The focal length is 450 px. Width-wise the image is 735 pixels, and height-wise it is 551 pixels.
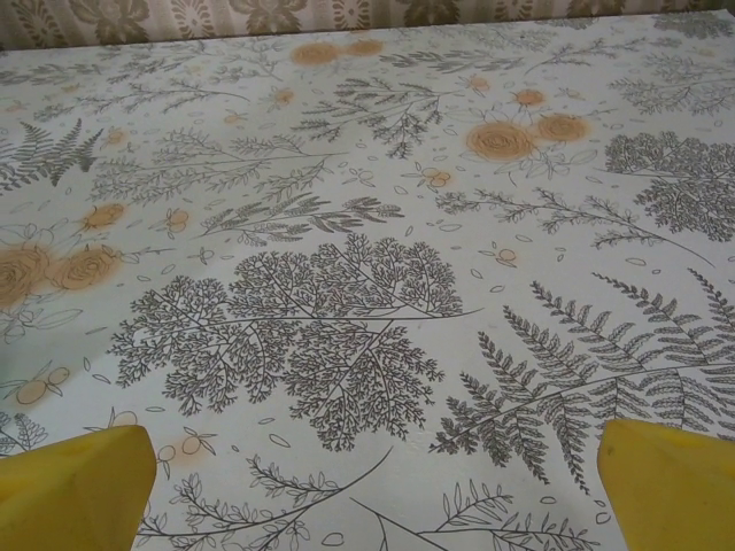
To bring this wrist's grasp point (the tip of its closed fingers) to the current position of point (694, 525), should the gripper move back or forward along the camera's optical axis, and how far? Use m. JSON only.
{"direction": "back", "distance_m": 0.026}

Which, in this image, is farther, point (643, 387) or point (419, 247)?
point (419, 247)

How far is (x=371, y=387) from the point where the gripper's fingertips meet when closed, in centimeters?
8.4

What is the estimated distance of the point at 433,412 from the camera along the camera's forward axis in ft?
0.55

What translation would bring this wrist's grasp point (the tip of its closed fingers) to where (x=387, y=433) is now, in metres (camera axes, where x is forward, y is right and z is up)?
(0.072, 0.005, -0.023)

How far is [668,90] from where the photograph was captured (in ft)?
0.98

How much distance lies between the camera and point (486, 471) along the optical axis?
15.4 cm

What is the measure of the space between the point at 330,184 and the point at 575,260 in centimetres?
13.6

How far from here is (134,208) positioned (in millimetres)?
254

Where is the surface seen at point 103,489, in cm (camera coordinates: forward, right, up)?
(7.8, -4.7, -3.8)

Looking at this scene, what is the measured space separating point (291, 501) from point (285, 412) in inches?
1.26

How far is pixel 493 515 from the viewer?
145mm

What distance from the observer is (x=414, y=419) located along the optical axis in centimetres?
16.8

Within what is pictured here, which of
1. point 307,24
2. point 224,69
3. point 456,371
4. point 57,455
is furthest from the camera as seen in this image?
point 307,24

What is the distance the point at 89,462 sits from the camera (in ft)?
0.24

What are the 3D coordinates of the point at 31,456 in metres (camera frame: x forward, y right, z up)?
(0.078, -0.060, -0.032)

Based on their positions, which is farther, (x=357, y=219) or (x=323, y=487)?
(x=357, y=219)

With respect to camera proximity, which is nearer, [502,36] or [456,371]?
[456,371]

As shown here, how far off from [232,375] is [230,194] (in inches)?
4.58

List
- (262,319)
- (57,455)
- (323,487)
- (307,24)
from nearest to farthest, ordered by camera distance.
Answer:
1. (57,455)
2. (323,487)
3. (262,319)
4. (307,24)

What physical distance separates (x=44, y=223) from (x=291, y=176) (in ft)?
0.46

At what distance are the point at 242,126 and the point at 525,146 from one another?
0.18 metres

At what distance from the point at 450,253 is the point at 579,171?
0.322 feet

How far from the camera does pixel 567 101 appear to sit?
0.30 metres

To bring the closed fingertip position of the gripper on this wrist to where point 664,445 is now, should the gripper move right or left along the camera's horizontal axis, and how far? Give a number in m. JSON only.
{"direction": "right", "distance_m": 0.049}

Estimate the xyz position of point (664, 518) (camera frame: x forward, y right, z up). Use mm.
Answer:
(74, 49, -41)

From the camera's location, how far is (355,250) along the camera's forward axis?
22.3cm
